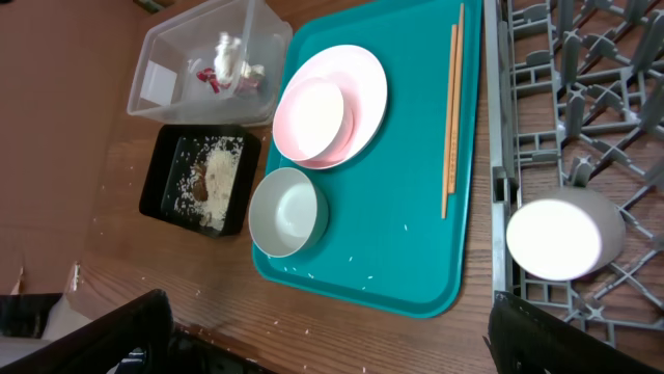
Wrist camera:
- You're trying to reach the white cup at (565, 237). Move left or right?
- I'd say right.
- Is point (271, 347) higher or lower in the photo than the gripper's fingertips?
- Point (271, 347) is lower in the photo.
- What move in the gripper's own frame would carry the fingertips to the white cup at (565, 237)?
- Go 15.6 cm right, 5.2 cm down and 11.6 cm forward.
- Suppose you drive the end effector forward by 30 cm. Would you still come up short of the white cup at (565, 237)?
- no
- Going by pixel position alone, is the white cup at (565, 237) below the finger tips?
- No.
